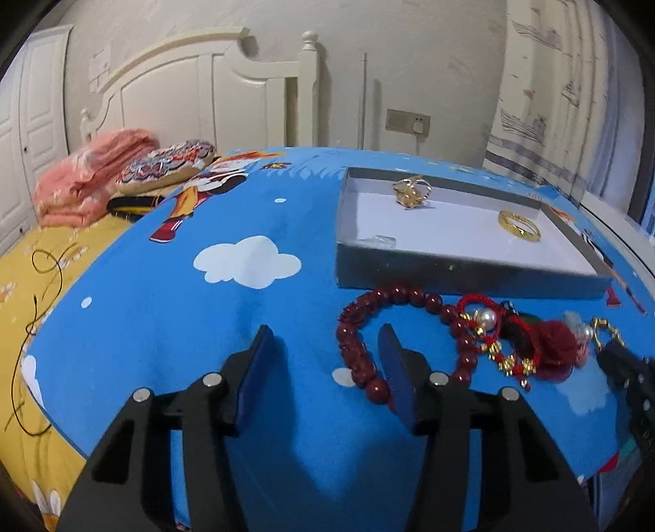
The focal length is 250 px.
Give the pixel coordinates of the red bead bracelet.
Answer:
(409, 327)

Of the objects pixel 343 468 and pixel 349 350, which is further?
pixel 349 350

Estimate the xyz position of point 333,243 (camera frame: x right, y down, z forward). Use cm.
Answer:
(0.5, -2.1, 20.5)

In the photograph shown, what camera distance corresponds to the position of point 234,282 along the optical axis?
0.539ft

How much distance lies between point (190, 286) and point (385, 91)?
3.178 feet

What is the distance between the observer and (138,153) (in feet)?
2.651

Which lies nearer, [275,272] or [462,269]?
[462,269]

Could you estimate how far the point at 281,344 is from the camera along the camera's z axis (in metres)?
0.127

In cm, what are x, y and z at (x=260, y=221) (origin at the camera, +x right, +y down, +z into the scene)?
(-6.3, -4.6, 23.4)

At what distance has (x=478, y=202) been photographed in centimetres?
27.3

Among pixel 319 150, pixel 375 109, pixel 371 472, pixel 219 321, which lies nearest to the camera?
pixel 371 472

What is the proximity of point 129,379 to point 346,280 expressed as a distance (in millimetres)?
145

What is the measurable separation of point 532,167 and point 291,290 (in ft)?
2.697

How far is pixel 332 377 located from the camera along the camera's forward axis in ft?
0.370

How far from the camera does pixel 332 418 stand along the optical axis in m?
0.096

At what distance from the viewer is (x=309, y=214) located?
0.247 metres

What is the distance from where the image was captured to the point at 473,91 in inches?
26.88

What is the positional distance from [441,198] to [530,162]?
59.5cm
